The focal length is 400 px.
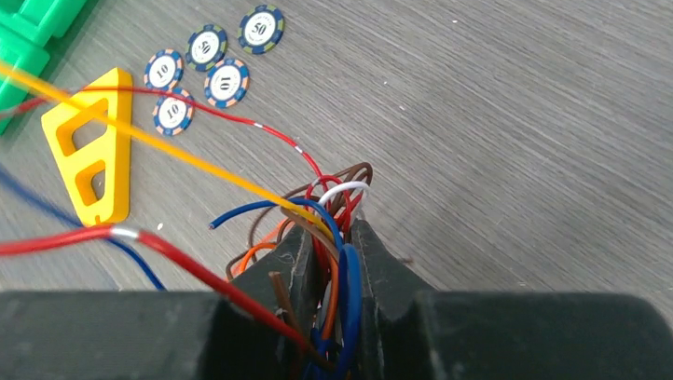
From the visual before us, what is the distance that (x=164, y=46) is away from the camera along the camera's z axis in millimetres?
345

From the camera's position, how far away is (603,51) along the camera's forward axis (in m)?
0.22

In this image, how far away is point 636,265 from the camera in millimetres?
201

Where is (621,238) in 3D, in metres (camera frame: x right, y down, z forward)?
(0.148, 0.025, 0.205)

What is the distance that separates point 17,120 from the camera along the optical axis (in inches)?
15.94

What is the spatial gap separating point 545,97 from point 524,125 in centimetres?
2.0

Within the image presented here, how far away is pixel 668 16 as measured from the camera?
210mm

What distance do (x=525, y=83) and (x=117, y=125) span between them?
0.997 ft

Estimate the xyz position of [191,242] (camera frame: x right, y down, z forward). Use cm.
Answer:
(-10.9, 3.9, 30.5)

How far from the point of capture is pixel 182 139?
0.32 metres

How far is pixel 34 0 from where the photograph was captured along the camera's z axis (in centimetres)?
35.1

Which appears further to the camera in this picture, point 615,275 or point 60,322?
point 615,275

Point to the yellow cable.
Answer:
(132,134)

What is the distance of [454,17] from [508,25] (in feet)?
0.11

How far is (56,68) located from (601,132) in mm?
466

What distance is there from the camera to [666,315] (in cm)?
19.4

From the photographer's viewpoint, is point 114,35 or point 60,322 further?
point 114,35

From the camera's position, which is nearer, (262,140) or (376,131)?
(376,131)
